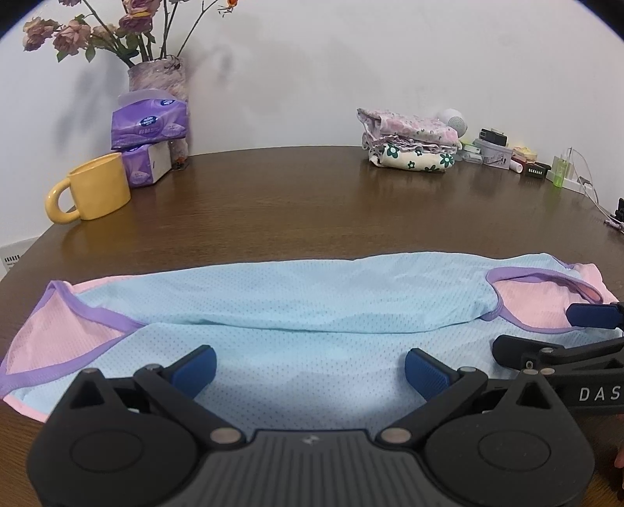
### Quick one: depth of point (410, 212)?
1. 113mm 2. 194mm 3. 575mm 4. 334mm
4

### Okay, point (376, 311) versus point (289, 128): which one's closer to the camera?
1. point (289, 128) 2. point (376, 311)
2

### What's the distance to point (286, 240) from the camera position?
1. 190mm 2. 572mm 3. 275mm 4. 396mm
3

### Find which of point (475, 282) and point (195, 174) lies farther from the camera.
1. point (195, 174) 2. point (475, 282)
1

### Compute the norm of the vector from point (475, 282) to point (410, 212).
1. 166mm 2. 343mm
1

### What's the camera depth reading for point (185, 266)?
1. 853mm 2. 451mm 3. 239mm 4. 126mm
3

